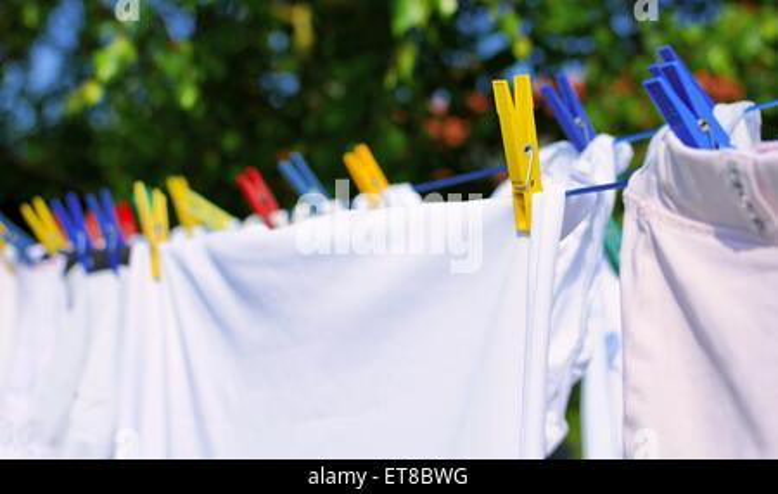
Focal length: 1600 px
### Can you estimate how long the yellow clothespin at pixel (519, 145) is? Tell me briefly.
close to 7.7 centimeters

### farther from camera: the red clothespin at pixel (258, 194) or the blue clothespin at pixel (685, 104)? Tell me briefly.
My answer is the red clothespin.

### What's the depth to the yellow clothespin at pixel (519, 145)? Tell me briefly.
Maybe 79.6 centimeters.

